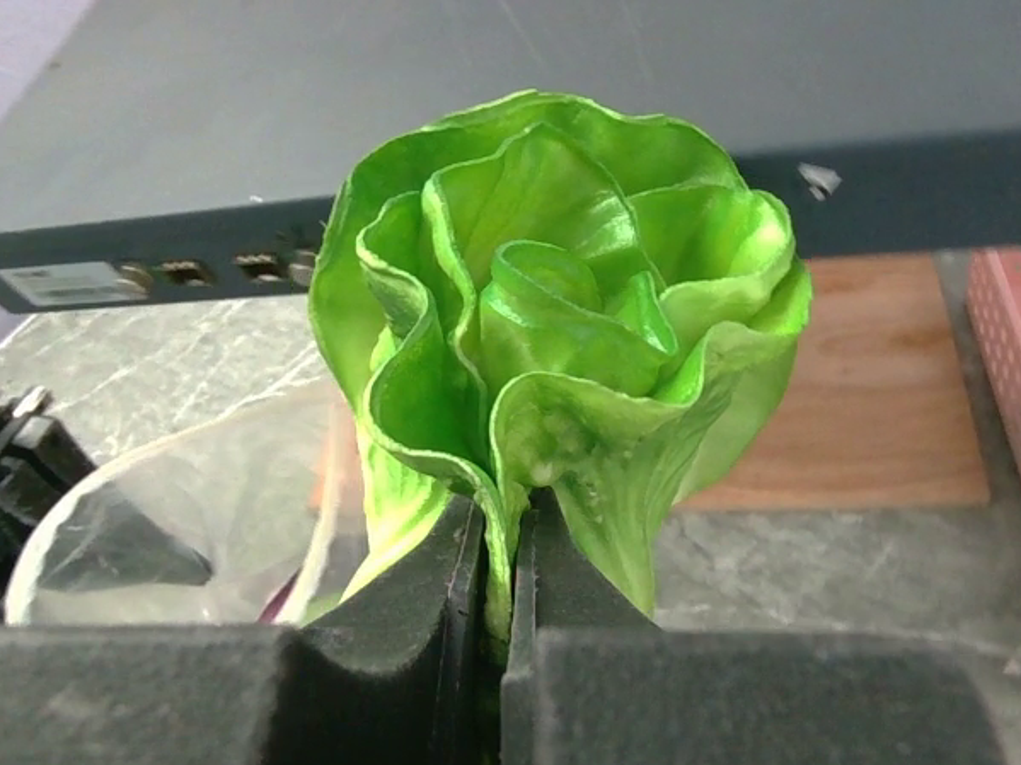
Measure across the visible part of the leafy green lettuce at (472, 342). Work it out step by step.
Physical span: about 8.6 cm
Edge pixels: (313, 286), (750, 440)
Span in the image = sqrt((750 - 313)^2 + (440 - 286)^2) = 463 px
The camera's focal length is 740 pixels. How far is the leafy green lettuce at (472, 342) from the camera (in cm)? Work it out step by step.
Depth = focal length * physical span / span in the image = 740 * 8.6 / 463 = 13.7 cm
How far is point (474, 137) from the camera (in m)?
0.154
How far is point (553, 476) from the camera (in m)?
0.117
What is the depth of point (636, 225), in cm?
13.5
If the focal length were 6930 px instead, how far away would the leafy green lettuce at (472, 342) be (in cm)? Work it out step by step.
Depth = focal length * physical span / span in the image = 6930 * 8.6 / 463 = 128.7 cm
